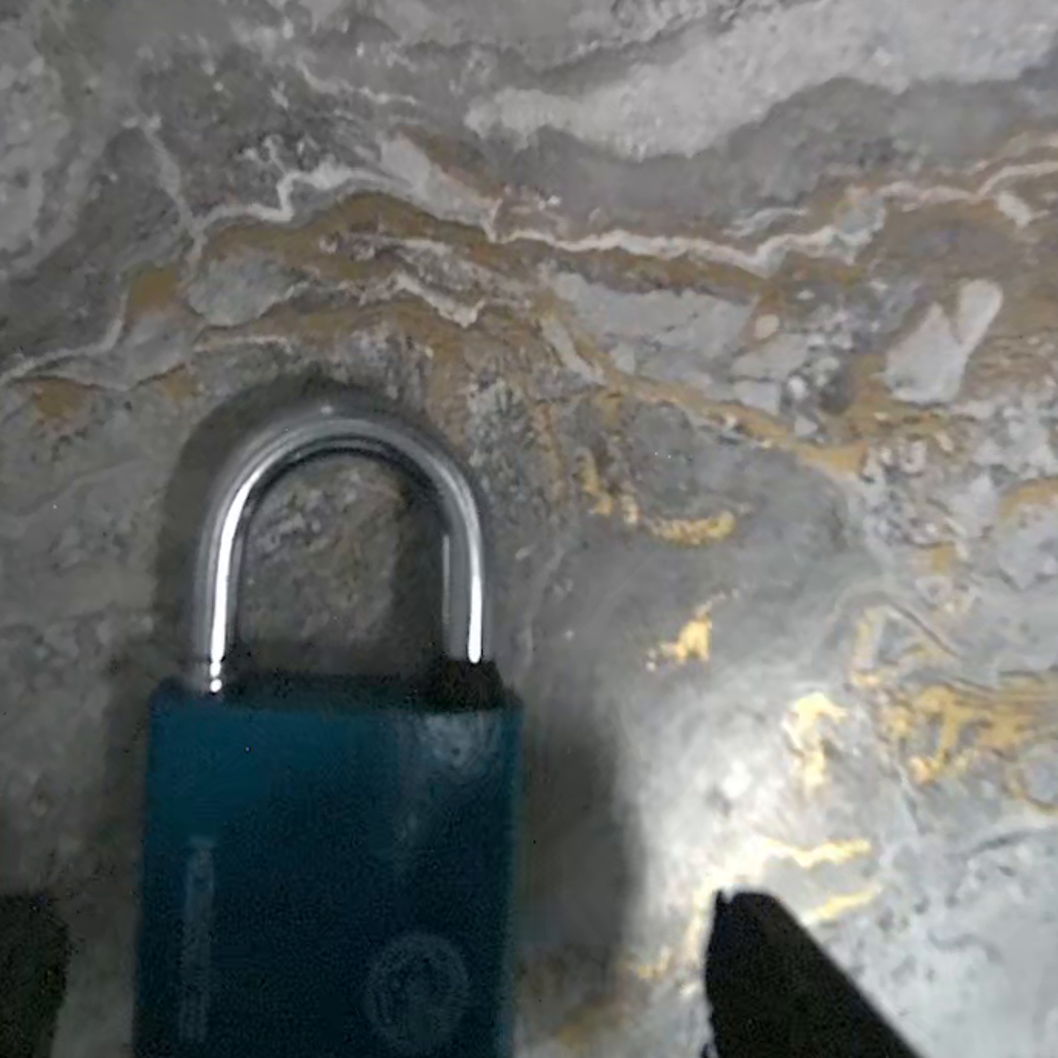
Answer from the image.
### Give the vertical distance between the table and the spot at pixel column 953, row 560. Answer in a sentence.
It's 0 millimetres up.

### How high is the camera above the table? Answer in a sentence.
The camera is at 114 millimetres.

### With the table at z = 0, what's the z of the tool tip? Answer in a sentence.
The drop is 18 millimetres.

